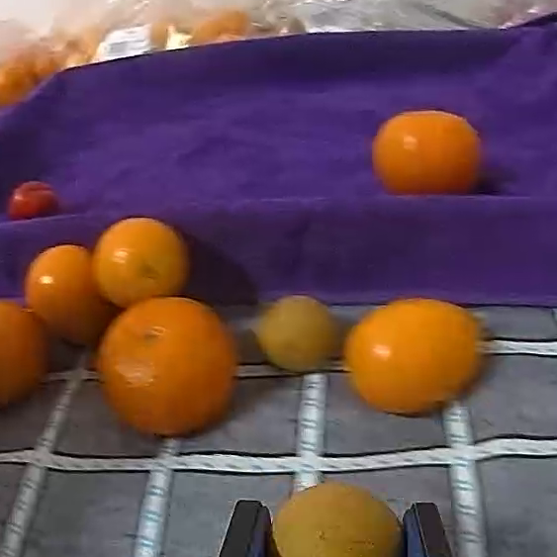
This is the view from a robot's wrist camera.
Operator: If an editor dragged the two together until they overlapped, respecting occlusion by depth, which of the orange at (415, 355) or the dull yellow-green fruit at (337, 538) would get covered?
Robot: The orange
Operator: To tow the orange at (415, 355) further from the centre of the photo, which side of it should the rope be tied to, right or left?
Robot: Right
